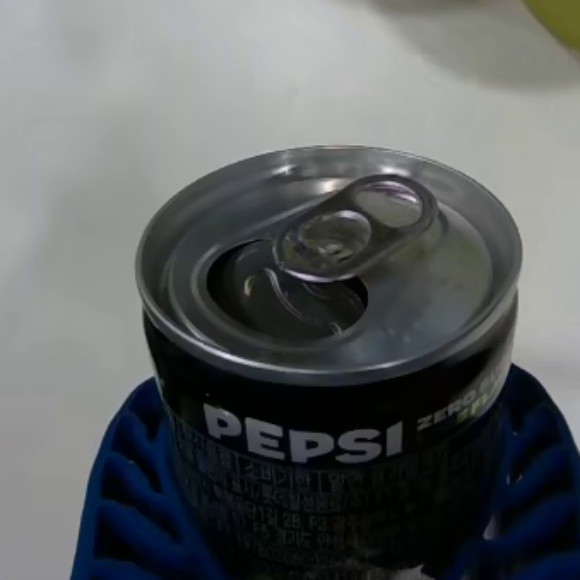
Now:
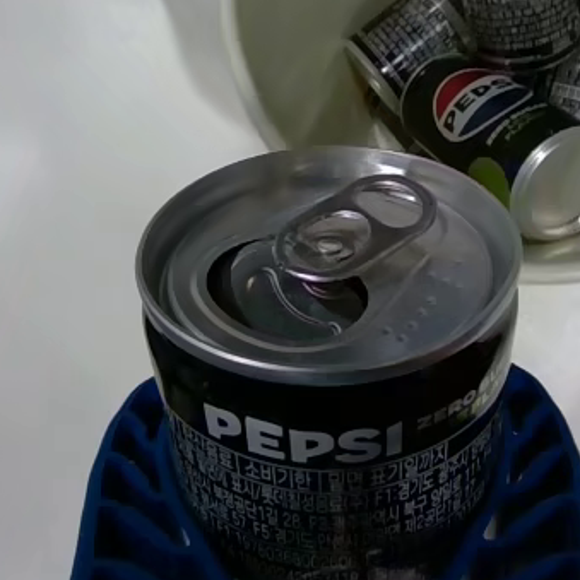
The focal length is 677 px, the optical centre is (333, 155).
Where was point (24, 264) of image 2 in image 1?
[120, 197]
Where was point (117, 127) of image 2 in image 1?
[213, 31]
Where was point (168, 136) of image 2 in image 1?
[272, 29]
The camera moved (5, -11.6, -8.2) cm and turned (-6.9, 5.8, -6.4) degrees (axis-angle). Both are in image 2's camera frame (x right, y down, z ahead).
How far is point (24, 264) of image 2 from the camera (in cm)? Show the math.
In image 1: (120, 197)
Lens distortion: small
With the camera's turn undone = (120, 197) rotated by (6.9, -5.8, 6.4) degrees = (43, 87)
Shift in y = 87 − 264 = -177 px
Pixels from centre = 87 − 155 = -68 px
Depth = (focal length × move down − pixels from centre × move ahead) / shift = (677 × (-11.6) − (-68) × (-8.2)) / (-177) = (-7853.2 − 557.6) / (-177) = -8410.8 / (-177) = 47.5 cm
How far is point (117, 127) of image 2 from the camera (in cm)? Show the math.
In image 1: (213, 31)
Lens distortion: small
With the camera's turn undone = (213, 31) rotated by (6.9, -5.8, 6.4) degrees = (156, -77)
Shift in y = -77 − 127 = -204 px
Pixels from centre = -77 − 155 = -232 px
Depth = (focal length × move down − pixels from centre × move ahead) / shift = (677 × (-11.6) − (-232) × (-8.2)) / (-204) = (-7853.2 − 1902.4) / (-204) = -9755.6 / (-204) = 47.8 cm
